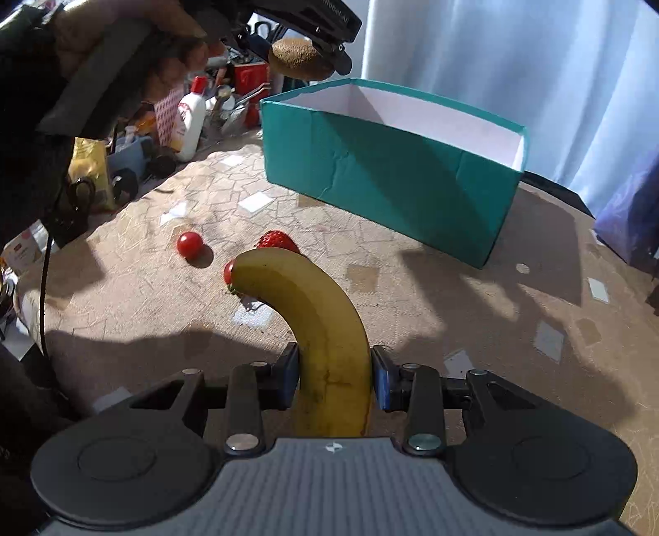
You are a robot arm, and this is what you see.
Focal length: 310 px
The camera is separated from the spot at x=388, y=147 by 26.4 cm.
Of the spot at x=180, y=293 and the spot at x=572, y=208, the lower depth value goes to the spot at x=180, y=293.
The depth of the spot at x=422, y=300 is 25.7 cm.
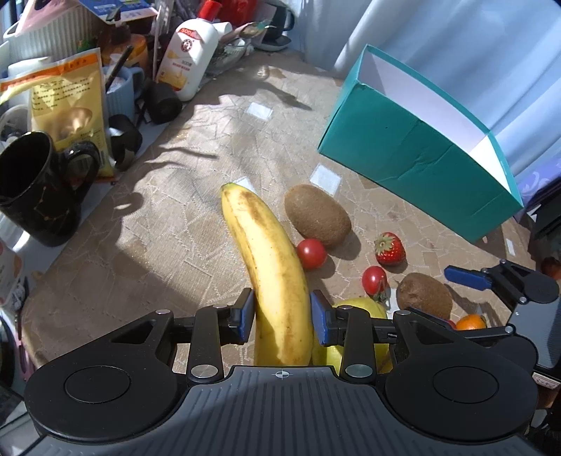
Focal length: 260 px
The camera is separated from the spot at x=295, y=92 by 37.6 cm.
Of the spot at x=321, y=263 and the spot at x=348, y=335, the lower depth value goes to the spot at x=348, y=335.
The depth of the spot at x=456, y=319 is 25.6 cm.
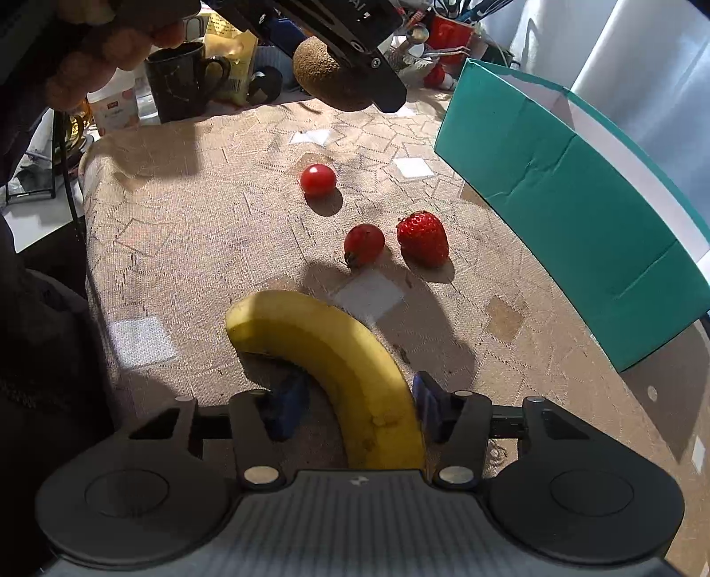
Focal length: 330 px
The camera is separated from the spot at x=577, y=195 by 19.8 cm.
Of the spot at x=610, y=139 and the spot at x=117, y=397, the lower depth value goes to the spot at x=117, y=397.
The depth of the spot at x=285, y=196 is 24.1 cm.
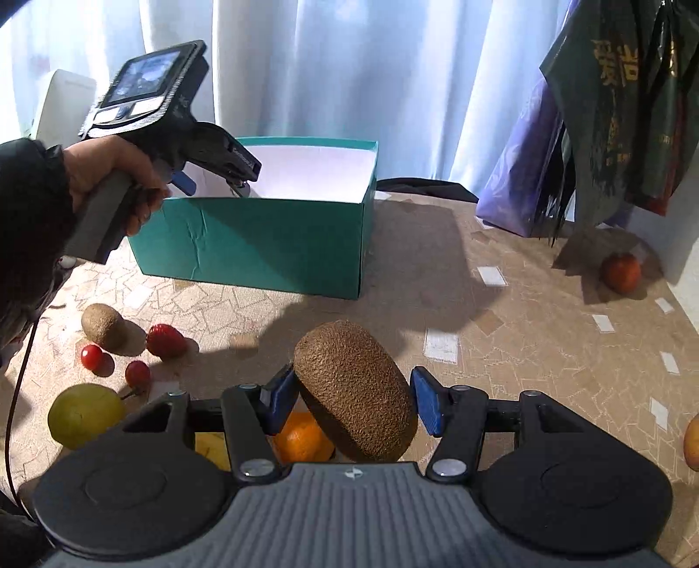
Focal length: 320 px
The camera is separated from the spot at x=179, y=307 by 32.2 cm.
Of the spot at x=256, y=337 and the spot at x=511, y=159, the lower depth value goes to the spot at x=256, y=337.
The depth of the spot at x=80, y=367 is 24.9 cm.
